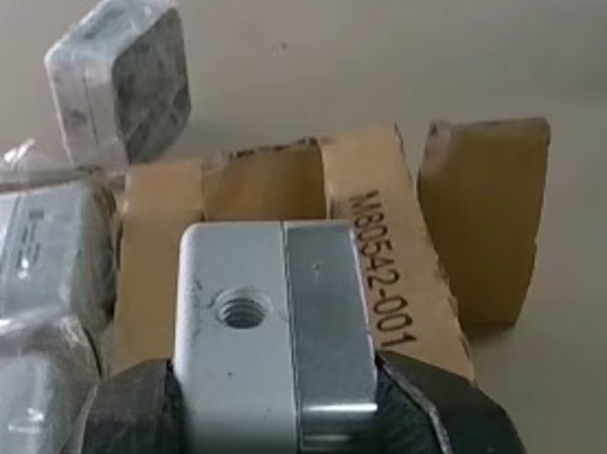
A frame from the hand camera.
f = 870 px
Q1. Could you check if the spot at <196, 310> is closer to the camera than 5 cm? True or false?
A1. False

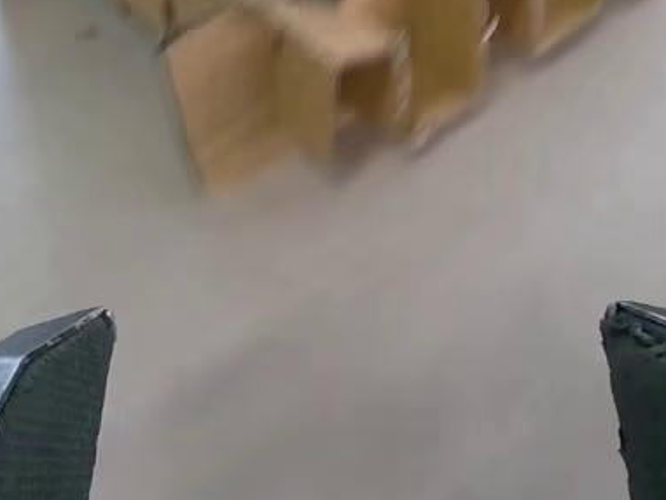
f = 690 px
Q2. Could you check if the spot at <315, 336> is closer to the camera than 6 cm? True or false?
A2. False

